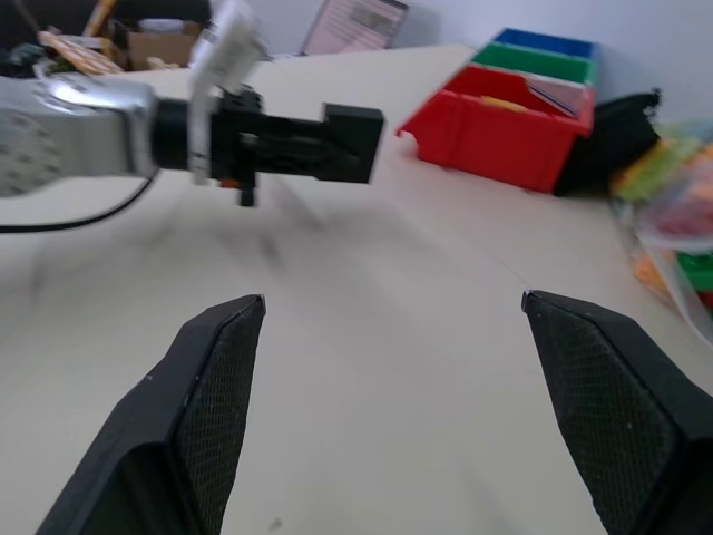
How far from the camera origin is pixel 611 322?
0.249 ft

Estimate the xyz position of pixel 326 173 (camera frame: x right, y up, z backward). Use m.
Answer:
(-0.018, 0.070, -0.327)

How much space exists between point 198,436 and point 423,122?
452 millimetres

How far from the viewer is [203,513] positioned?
6.5cm

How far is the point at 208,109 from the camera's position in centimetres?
27.7

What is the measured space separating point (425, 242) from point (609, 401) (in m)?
0.295

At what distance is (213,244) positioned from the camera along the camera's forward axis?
0.329 m

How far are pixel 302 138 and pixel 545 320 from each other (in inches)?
9.55

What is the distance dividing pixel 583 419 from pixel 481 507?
14.9cm

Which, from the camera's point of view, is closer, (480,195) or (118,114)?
(118,114)

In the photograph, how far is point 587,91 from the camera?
489mm

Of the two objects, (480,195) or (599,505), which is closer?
(599,505)

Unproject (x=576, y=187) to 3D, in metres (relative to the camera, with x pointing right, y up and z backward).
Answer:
(0.237, 0.083, -0.459)

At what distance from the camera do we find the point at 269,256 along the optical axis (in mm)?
324

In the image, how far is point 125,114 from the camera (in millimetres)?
268

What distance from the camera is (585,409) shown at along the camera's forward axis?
77 millimetres

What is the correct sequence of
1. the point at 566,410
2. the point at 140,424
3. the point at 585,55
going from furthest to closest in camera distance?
1. the point at 585,55
2. the point at 566,410
3. the point at 140,424

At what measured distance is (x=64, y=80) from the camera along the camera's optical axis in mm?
273

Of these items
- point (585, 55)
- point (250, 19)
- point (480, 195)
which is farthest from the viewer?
point (585, 55)

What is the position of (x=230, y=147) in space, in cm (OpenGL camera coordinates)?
(-8.0, 7.9, -29.2)

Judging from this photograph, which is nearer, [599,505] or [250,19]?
[599,505]

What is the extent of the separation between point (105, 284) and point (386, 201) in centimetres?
24.0

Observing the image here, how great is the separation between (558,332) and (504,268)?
0.275 metres
